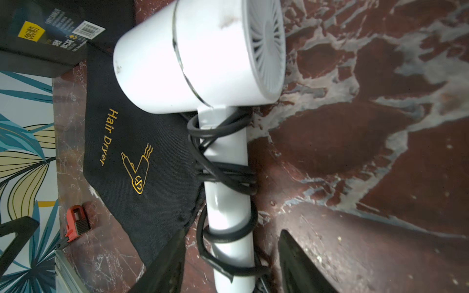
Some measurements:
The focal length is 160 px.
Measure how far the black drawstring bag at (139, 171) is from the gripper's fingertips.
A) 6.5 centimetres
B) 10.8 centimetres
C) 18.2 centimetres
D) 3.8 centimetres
C) 18.2 centimetres
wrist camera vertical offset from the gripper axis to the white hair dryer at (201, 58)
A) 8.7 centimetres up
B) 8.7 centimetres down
A) 8.7 centimetres up
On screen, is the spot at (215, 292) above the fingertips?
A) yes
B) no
B) no
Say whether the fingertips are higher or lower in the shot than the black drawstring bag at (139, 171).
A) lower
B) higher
A) lower
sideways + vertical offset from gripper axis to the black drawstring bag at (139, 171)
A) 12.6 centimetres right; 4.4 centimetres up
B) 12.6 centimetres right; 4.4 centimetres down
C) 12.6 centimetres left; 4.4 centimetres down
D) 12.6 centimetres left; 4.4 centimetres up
C) 12.6 centimetres left; 4.4 centimetres down
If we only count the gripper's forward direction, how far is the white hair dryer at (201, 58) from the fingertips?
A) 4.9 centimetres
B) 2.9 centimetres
B) 2.9 centimetres
